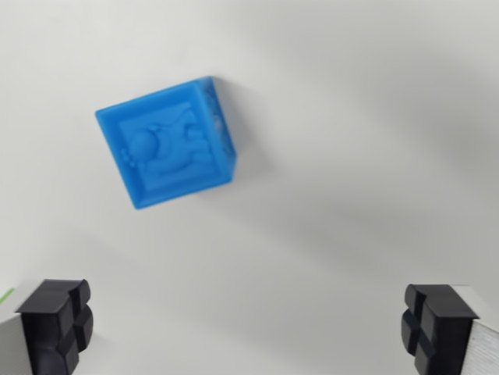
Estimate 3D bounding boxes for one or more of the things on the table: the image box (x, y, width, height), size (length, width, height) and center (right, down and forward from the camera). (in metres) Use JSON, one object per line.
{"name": "blue toy block", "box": [96, 77, 140, 132], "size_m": [0.056, 0.053, 0.052], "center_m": [-0.041, -0.028, 0.225]}

